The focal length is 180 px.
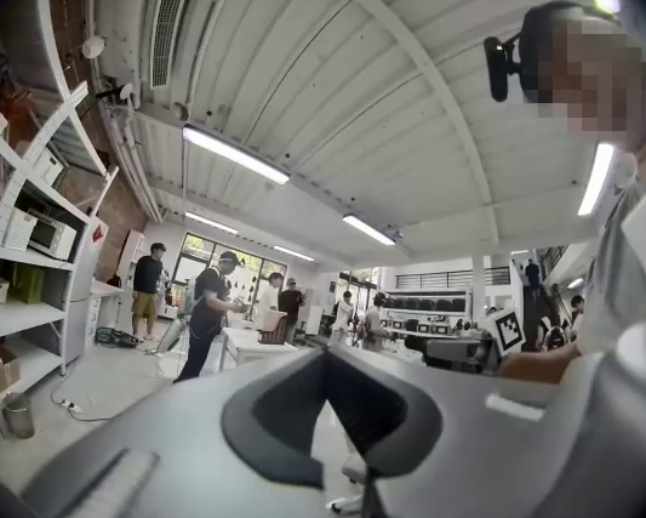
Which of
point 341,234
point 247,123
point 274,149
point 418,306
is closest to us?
point 247,123

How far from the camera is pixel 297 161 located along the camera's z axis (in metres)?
2.172

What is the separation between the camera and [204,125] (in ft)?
5.367

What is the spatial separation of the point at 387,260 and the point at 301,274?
2.449 m

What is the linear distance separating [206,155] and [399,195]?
2.854m

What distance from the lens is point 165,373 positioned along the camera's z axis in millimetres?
1634

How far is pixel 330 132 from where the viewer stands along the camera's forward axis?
66.43 inches

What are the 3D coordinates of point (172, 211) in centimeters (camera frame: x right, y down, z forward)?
(-418.9, -133.3, 415.0)

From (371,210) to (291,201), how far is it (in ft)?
4.562

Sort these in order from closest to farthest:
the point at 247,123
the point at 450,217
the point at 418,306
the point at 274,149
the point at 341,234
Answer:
the point at 247,123
the point at 274,149
the point at 450,217
the point at 418,306
the point at 341,234

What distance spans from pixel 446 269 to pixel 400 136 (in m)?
5.206

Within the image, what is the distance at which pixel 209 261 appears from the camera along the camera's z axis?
4.816 m

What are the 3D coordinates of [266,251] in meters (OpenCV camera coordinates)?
(-1.795, -0.232, 5.594)

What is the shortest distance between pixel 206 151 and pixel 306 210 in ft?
6.258

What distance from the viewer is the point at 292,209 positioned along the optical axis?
3.348 metres

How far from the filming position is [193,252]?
4570 millimetres

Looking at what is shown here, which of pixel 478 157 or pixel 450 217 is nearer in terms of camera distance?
pixel 478 157

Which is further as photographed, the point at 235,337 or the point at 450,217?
the point at 450,217

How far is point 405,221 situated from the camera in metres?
3.060

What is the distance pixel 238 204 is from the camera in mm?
3450

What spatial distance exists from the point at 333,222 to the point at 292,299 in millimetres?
1703

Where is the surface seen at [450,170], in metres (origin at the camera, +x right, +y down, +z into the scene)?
(1.498, -1.043, 1.780)
